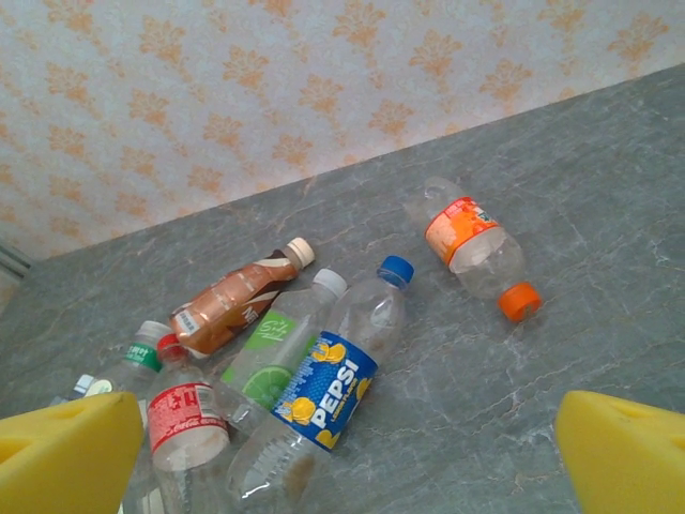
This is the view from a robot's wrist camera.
Is the brown bottle at [222, 311] positioned less than 10 inches from the arm's fingertips? (Y/N)
N
Determine if the end effector, advanced 2.9 inches along its pointing direction, would still be short of the blue label at [322, 395]. (Y/N)
Y
From the wrist camera view, is the blue label at [322, 395] on the gripper's left side? (Y/N)
Y
